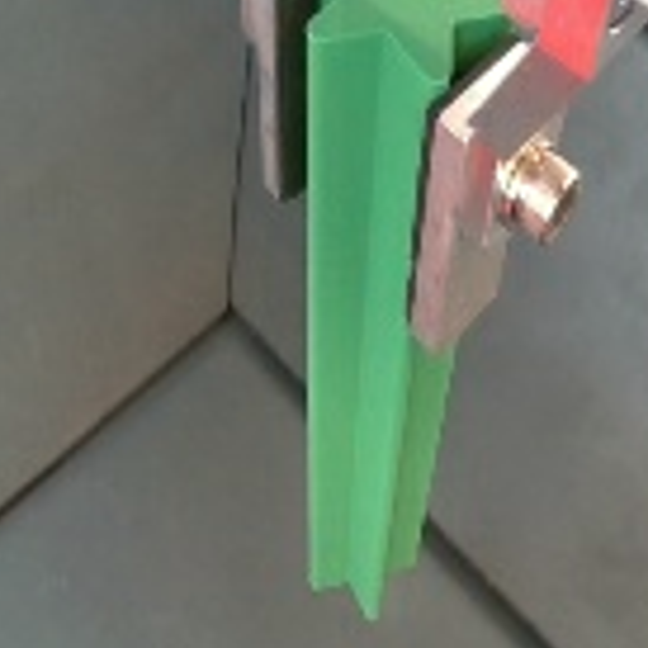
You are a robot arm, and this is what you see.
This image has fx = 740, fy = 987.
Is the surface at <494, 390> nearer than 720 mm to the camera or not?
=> Yes.
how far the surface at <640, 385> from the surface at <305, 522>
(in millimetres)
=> The actual distance between the surface at <640, 385> and the surface at <305, 522> is close to 169 mm.
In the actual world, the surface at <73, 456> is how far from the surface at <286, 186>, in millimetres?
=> Straight-line distance, the surface at <73, 456> to the surface at <286, 186>: 275 mm.
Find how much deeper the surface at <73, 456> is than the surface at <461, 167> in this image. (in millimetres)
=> Seen from the camera, the surface at <73, 456> lies further off than the surface at <461, 167> by about 274 mm.
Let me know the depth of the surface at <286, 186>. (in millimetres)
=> The camera's distance to the surface at <286, 186> comes out to 157 mm.
